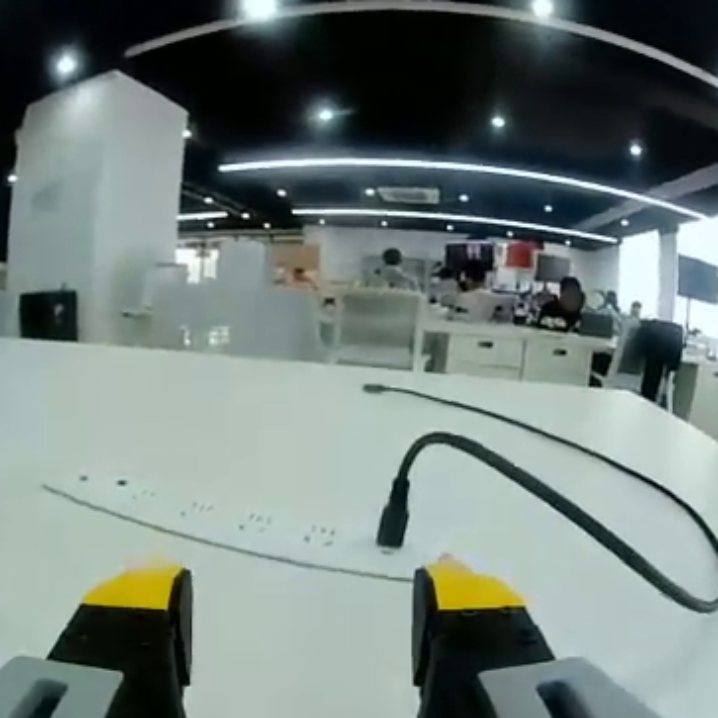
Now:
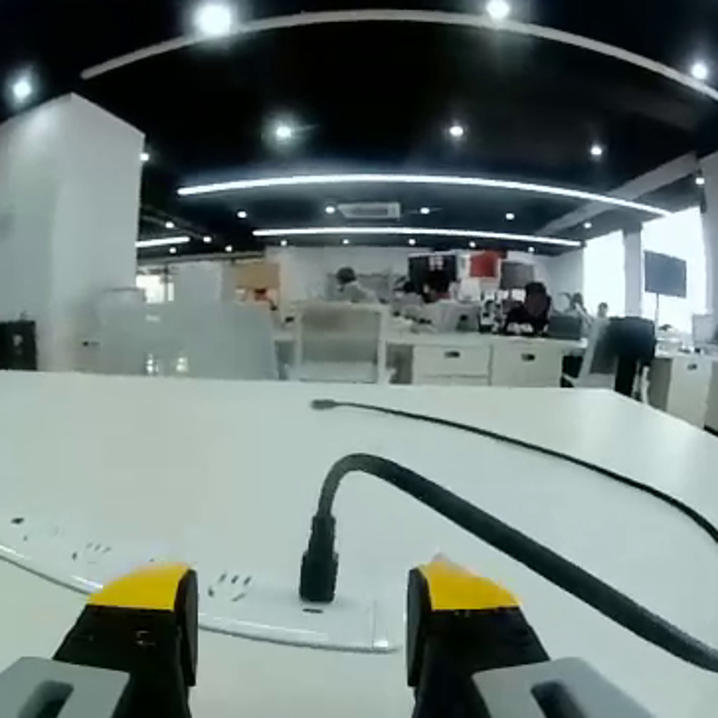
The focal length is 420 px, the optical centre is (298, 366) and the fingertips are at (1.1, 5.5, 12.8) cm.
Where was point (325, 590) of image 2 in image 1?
[397, 537]
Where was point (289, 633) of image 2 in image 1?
[367, 570]
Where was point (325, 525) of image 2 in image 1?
[403, 485]
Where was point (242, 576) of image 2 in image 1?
[328, 528]
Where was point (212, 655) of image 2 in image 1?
[283, 595]
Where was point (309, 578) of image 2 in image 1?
[386, 527]
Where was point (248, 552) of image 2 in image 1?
[324, 512]
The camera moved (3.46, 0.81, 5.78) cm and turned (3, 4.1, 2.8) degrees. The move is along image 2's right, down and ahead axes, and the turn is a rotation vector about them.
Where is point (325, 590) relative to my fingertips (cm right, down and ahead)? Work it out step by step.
In image 1: (397, 537)
Lens distortion: too large to triangulate
Depth: about 17.0 cm
Right of the camera: about 1.2 cm
Down from the camera: about 10.1 cm
Offset = (right, down, depth) - fingertips = (1.2, 10.1, 17.0) - (1.1, 5.5, 12.8) = (0.1, 4.6, 4.2) cm
Is that point where the fingertips would close? no
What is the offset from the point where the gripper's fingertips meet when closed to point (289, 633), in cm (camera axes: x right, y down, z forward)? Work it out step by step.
In image 1: (367, 570)
Lens distortion: too large to triangulate
Depth: about 15.3 cm
Right of the camera: about -0.4 cm
Down from the camera: about 11.4 cm
Offset = (right, down, depth) - fingertips = (-0.4, 11.4, 15.3) - (1.1, 5.5, 12.8) = (-1.5, 5.9, 2.5) cm
Is that point where the fingertips would close? no
